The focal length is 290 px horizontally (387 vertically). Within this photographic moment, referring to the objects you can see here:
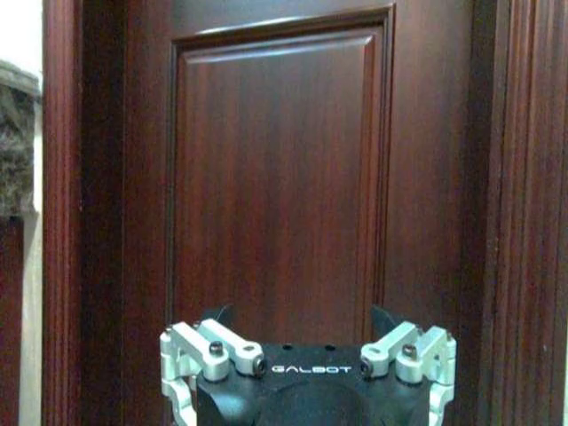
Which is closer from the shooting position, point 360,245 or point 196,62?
point 360,245

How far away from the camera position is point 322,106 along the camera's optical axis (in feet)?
1.72

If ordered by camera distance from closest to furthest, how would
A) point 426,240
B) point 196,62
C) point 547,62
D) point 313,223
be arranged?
point 547,62
point 426,240
point 313,223
point 196,62

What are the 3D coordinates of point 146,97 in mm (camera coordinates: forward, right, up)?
(627, -313, 188)

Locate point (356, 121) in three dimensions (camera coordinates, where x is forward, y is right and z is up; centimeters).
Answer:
(50.6, 11.5, 11.9)

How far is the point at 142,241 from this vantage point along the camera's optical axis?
25.05 inches

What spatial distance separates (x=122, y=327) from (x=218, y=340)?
63.6cm

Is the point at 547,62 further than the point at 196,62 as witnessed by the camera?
No

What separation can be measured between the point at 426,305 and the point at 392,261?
0.07 metres

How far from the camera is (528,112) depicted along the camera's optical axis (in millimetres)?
334

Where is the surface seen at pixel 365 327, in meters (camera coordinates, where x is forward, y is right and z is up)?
(0.506, 0.131, -0.152)

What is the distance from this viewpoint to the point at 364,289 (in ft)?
1.66

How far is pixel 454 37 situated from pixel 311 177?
0.921 ft

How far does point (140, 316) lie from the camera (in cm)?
64.3

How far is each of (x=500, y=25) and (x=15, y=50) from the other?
0.85m

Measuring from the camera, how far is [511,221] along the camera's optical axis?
343 mm

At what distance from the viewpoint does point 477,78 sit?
41.4 cm

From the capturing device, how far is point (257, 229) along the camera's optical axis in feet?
1.85

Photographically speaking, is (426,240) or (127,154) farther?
(127,154)

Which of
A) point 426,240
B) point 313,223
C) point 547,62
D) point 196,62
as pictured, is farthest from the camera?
point 196,62

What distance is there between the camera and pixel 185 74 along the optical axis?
0.60m

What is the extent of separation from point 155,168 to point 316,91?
14.36 inches

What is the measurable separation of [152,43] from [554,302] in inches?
29.52
